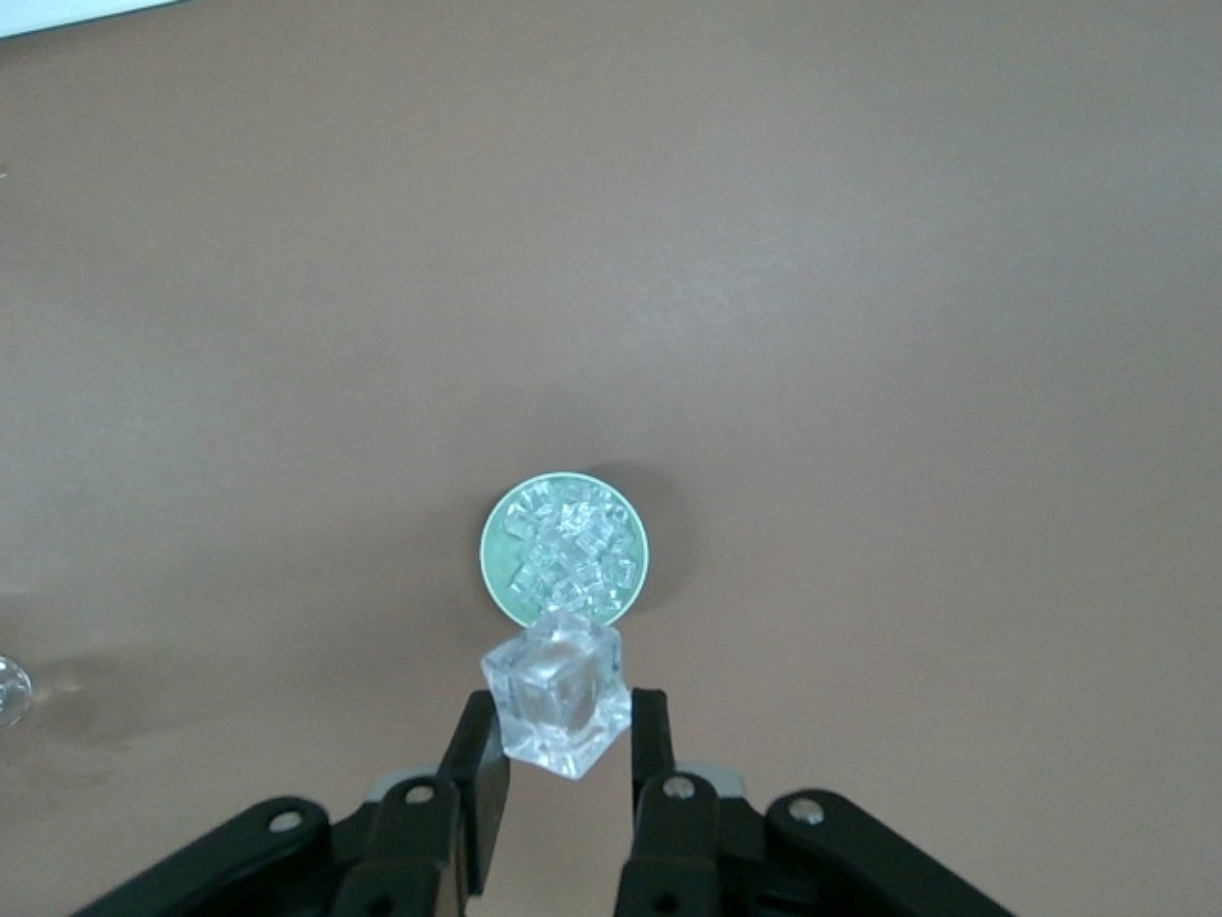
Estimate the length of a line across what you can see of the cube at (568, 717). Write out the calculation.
Real size ≈ 3.4 cm
Opposite edges: (541, 618), (584, 773)
Size in the image = √((584 − 541)² + (773 − 618)²) = 161 px
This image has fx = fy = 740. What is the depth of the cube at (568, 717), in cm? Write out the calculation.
Depth = focal length × real size ÷ size in the image = 740 × 3.4 ÷ 161 = 15.6 cm
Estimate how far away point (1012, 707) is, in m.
0.655
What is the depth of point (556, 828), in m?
0.672
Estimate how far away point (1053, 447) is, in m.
0.627
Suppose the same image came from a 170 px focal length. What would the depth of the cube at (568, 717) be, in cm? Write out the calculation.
Depth = focal length × real size ÷ size in the image = 170 × 3.4 ÷ 161 = 3.6 cm
